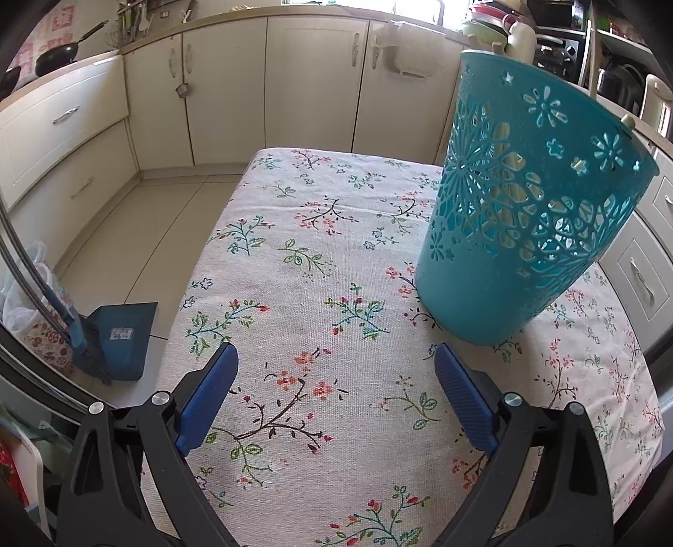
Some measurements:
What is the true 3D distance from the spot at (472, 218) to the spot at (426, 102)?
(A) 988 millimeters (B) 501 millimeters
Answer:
A
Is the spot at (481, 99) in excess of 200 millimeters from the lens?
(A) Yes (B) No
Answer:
B
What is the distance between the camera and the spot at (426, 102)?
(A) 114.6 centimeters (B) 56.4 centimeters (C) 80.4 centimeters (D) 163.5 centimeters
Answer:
C
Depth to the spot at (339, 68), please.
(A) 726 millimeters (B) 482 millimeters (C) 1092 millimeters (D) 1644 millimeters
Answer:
A
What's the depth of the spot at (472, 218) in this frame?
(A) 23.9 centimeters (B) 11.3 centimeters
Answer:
B
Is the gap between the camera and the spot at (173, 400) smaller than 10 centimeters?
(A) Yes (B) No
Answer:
A
